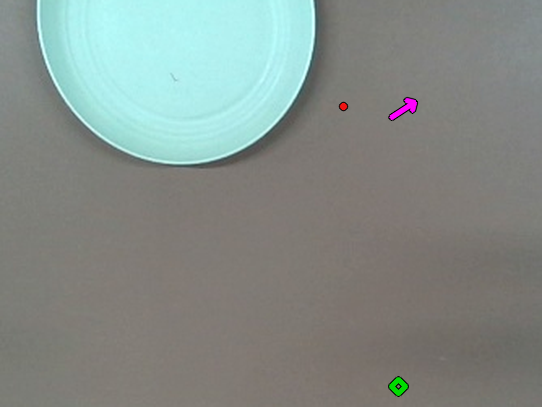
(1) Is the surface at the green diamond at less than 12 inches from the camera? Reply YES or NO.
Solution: NO
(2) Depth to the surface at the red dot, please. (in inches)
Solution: 22.1 inches
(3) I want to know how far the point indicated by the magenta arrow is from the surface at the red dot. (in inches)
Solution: 2.5 inches
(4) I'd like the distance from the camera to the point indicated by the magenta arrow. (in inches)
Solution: 22.1 inches
